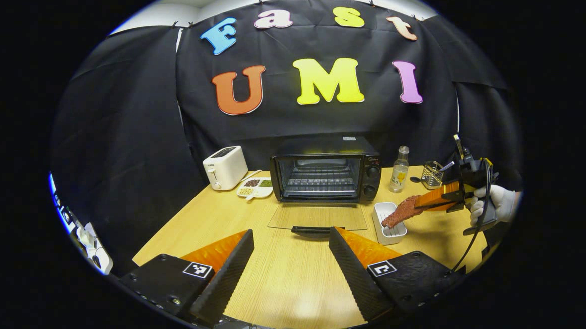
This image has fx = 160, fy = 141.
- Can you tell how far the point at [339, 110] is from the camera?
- 723 mm
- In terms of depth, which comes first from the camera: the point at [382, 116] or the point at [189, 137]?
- the point at [382, 116]
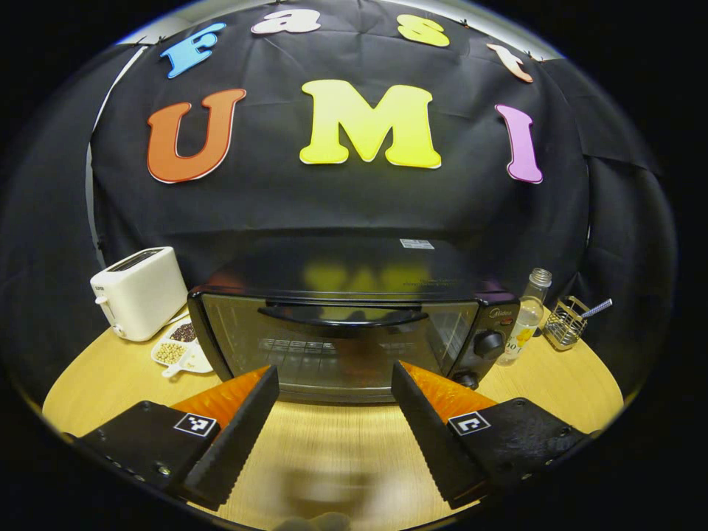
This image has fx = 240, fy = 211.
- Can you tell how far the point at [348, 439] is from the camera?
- 204 mm
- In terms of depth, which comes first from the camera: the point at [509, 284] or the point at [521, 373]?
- the point at [521, 373]
